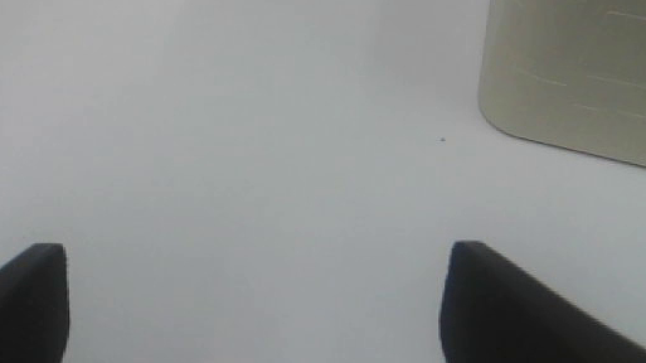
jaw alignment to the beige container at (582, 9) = right by 19.5 cm, up by 0.3 cm
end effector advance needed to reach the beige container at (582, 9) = 26.1 cm
